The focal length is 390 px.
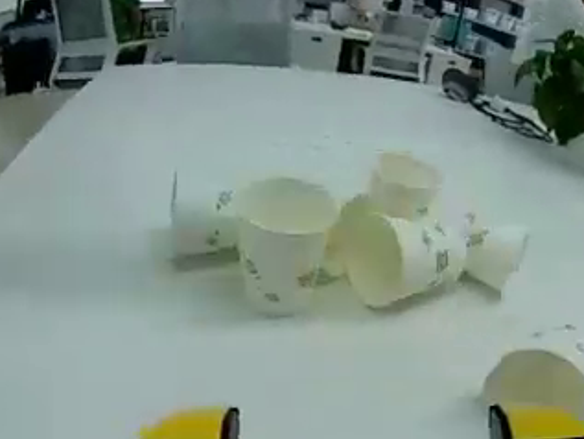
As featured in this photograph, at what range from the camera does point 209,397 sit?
0.221 m

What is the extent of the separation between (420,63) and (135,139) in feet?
9.662

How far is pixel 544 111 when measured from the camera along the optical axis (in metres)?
0.727

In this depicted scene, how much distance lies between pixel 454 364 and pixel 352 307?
0.301ft

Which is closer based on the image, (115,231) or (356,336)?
(356,336)

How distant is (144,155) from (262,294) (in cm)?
31.8

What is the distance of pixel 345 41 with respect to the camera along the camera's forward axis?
9.326 feet

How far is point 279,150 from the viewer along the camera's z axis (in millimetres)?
549

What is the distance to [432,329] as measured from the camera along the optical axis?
0.285 m

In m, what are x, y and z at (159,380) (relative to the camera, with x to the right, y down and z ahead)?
(-0.089, 0.101, 0.227)

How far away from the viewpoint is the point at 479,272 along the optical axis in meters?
0.316

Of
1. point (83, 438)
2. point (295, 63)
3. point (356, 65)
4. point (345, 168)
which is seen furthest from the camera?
point (356, 65)

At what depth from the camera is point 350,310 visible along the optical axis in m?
0.298

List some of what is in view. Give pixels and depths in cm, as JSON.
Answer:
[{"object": "white table", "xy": [61, 284], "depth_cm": 28.4}]

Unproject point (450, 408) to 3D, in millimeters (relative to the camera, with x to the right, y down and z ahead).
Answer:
(101, 127, 222)

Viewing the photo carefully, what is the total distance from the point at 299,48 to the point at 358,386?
2.822 metres

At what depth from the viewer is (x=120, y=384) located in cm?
21.9

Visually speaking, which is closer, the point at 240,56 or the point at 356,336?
the point at 356,336
